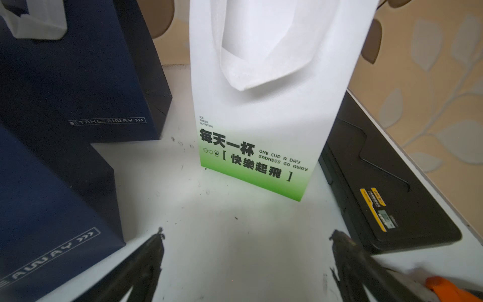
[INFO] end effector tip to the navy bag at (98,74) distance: 21.4 centimetres.
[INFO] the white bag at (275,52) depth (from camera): 10.7 centimetres.
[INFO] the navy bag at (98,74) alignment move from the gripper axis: 15.7 centimetres to the left, 7.2 centimetres up.
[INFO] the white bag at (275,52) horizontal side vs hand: Right.
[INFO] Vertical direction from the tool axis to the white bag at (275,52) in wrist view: Up.
